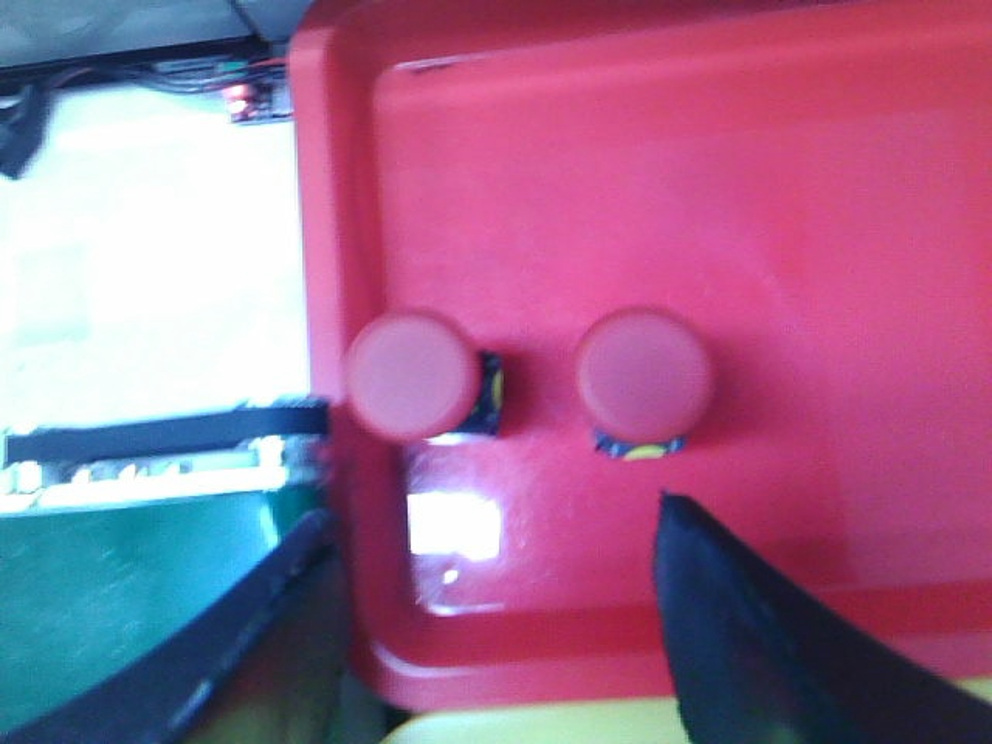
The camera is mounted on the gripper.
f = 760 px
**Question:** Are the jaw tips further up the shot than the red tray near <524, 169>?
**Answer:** No.

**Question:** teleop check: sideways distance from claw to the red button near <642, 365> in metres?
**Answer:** Close to 0.037 m to the right.

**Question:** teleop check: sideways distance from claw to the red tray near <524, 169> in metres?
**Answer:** Close to 0.008 m to the right.

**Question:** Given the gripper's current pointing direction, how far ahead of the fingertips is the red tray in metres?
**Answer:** 0.207 m from the fingertips.

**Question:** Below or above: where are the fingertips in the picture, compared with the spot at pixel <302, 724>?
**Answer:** In the picture, the fingertips are above the spot at pixel <302, 724>.

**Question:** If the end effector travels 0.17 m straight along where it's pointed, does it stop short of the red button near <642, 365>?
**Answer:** no

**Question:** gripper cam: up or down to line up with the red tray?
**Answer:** I'd say up.

